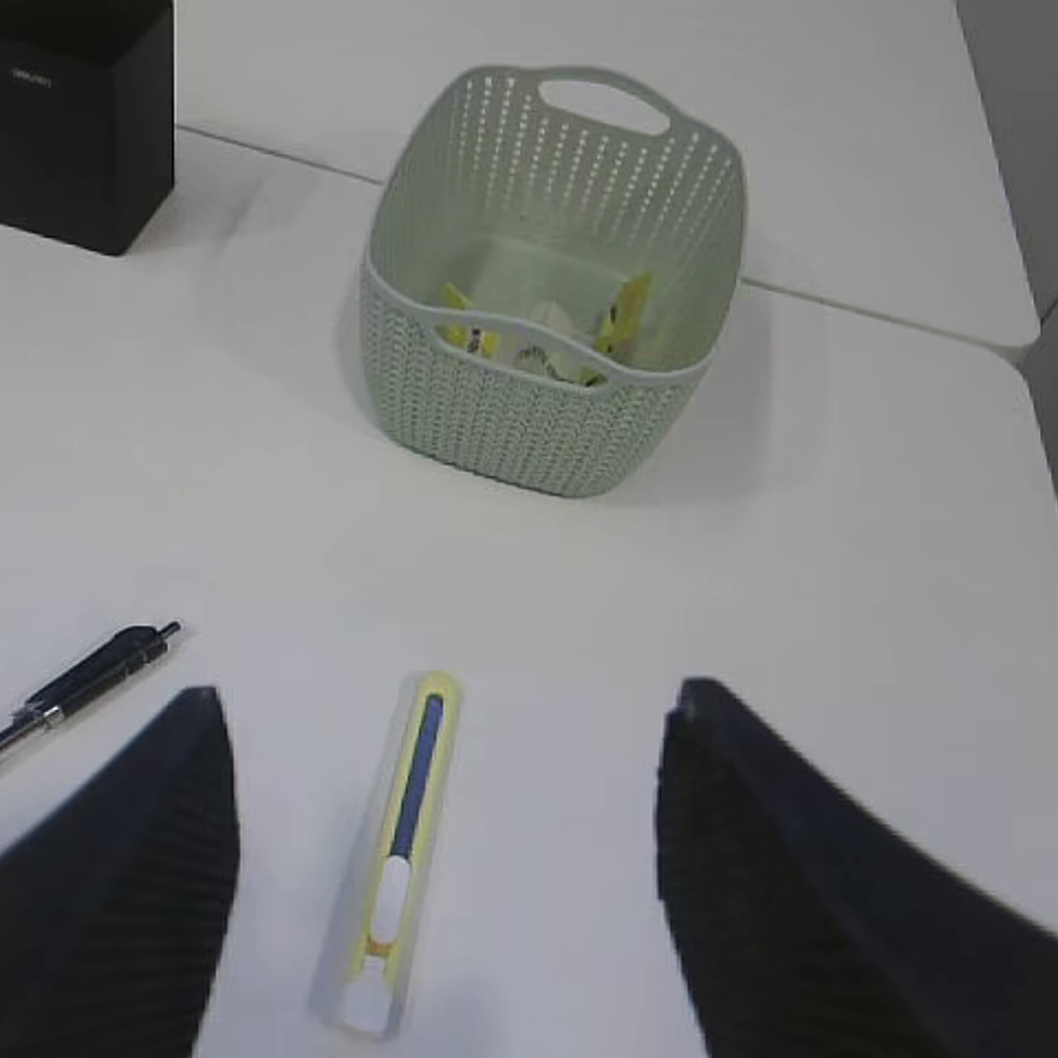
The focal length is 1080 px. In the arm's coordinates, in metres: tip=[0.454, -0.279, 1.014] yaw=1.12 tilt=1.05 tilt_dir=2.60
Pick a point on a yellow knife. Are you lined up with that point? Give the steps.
Yellow knife: at (402, 849)
Where the gripper would land if lowered straight down: below the image
Gap right in the image: about 0.030 m
Gap up in the image: about 0.060 m
Image right, in the arm's axes = (cos(yaw), sin(yaw)) = (cos(1.12), sin(1.12)) = (0.436, 0.900)
Image up, in the arm's axes = (-sin(yaw), cos(yaw)) = (-0.900, 0.436)
Move = gap right * image right + gap up * image up = 0.030 * (0.436, 0.900) + 0.060 * (-0.900, 0.436) = (-0.041, 0.053) m
Target = tip + move = (0.454, -0.279) + (-0.041, 0.053) = (0.413, -0.226) m
Length of the move = sqrt((-0.041)^2 + 0.053^2) = 0.067 m
Lined up (within 0.02 m)? 0.067 >= 0.02, so no
